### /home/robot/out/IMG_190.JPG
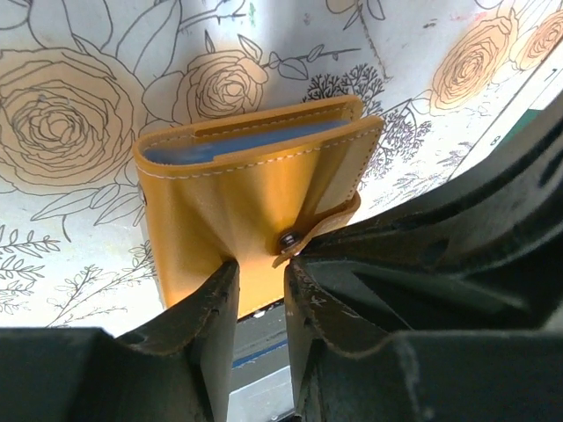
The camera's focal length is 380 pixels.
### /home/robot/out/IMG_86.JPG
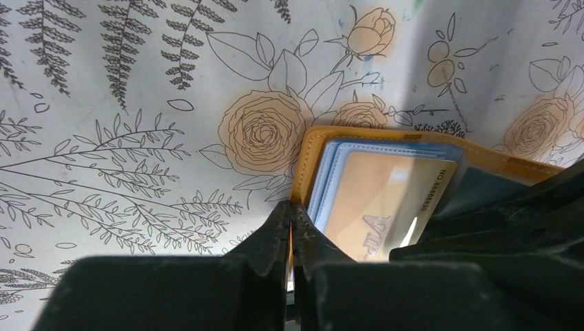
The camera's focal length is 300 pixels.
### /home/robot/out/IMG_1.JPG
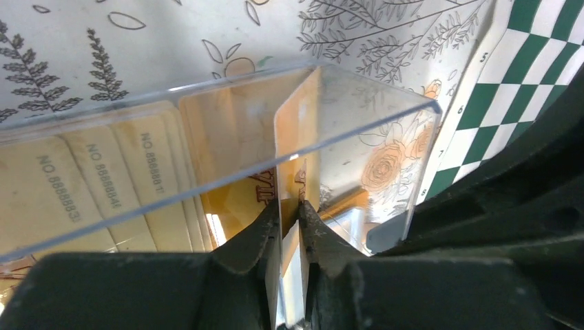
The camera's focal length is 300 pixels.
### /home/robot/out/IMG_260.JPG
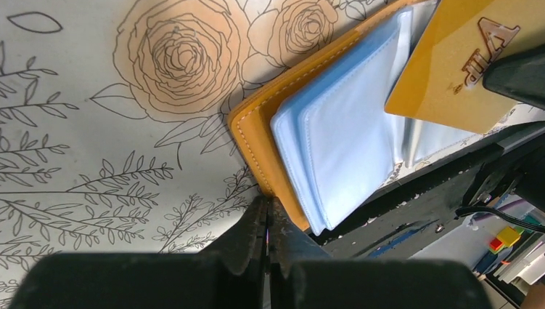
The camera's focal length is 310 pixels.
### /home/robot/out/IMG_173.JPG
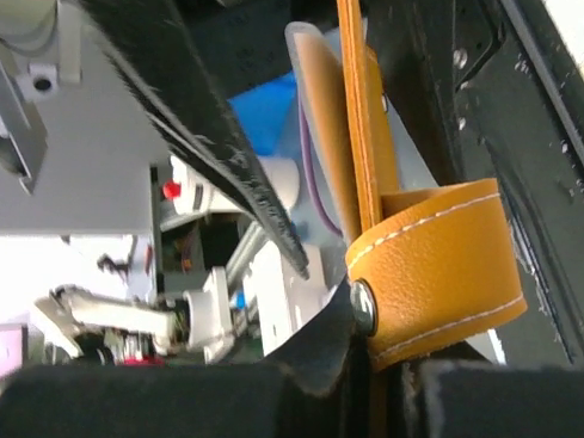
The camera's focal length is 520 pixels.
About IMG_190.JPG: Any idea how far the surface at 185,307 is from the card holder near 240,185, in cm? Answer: About 3.7 cm apart.
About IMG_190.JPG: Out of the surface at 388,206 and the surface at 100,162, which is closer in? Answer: Closer: the surface at 100,162
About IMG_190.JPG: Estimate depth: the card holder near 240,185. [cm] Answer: Close to 10.7 cm.
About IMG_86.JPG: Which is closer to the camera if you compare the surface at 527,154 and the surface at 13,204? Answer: That's the surface at 13,204.
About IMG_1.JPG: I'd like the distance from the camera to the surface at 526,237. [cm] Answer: 8.8 cm.
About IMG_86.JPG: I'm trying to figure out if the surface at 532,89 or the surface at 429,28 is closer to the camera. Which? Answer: The closer one is the surface at 429,28.
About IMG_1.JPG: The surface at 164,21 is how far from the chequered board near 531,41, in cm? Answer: Best guess: 25.8 cm.
